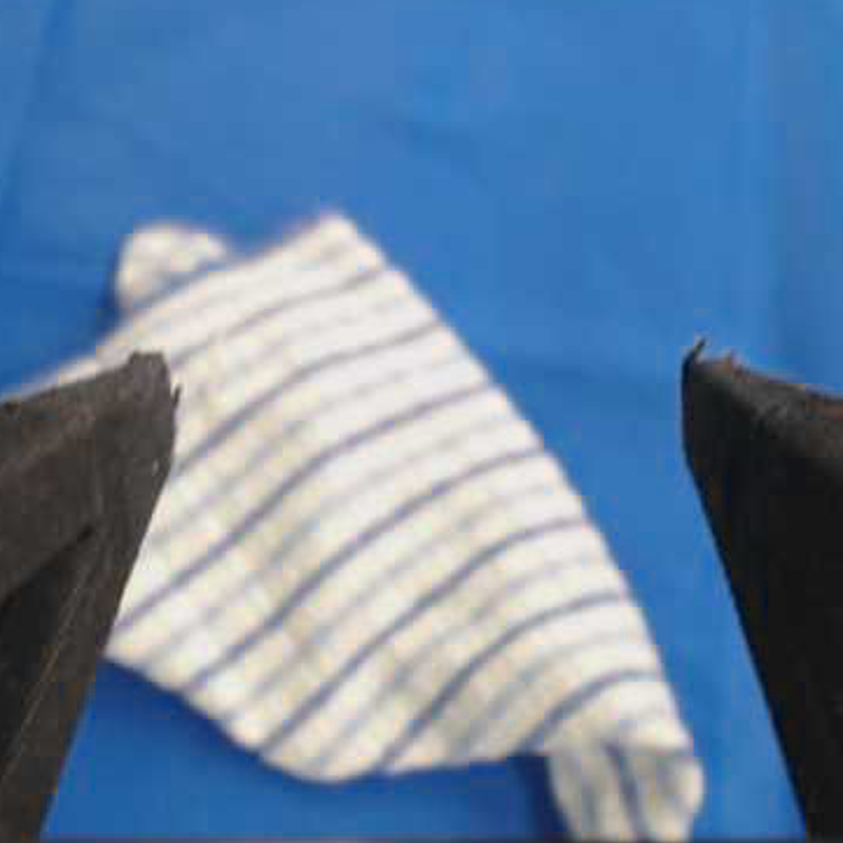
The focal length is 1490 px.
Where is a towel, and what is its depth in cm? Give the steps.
Location: (377, 584)
Opposite edges: (195, 707), (536, 434)
Span in pixels = sqrt((536 - 195)^2 + (707 - 434)^2) = 437 px
Physical span: about 13.6 cm
Depth = focal length * physical span / span in pixels = 1490 * 13.6 / 437 = 46.4 cm
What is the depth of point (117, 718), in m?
0.441
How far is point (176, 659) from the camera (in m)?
0.441
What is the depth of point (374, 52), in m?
0.564
